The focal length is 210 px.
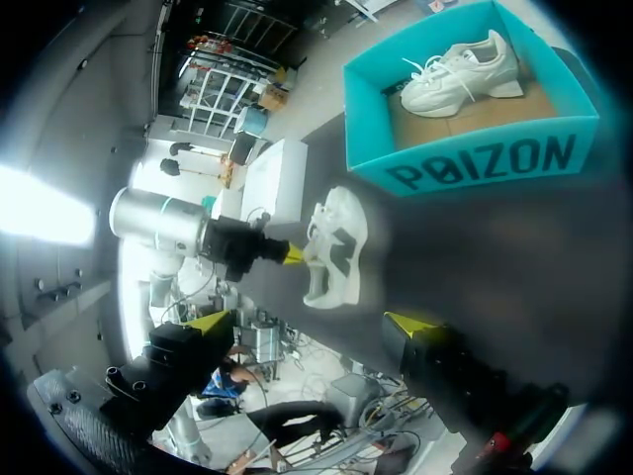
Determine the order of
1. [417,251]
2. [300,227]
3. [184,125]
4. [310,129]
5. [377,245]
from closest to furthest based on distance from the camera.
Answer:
[417,251], [377,245], [300,227], [310,129], [184,125]

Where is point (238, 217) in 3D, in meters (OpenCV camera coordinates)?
(-0.467, -0.140, 1.308)

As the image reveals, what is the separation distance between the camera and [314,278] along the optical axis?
1.592 ft

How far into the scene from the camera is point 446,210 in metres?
0.317

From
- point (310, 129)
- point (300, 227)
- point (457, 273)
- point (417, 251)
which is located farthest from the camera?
point (310, 129)

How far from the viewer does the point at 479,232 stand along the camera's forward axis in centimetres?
26.3

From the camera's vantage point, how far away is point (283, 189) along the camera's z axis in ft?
2.167

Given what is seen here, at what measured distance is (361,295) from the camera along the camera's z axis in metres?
0.460

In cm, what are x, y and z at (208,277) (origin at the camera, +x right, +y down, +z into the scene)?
(-225.6, 86.0, 418.2)

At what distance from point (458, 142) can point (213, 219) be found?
0.393 meters

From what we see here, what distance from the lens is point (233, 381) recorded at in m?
2.021

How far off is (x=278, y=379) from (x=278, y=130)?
353.9 centimetres

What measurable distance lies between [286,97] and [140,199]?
3375mm

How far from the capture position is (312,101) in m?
2.221

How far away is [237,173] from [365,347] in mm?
4463

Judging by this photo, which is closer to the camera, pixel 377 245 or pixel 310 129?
pixel 377 245

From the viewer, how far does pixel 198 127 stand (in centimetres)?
398.8

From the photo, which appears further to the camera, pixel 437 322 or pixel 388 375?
pixel 388 375

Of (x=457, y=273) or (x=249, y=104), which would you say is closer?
(x=457, y=273)

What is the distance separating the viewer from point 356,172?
12.36 inches

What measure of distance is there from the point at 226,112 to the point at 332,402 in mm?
4622

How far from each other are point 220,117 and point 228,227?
496.0 centimetres

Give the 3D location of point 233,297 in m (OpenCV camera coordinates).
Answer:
(-1.345, 1.034, 3.414)
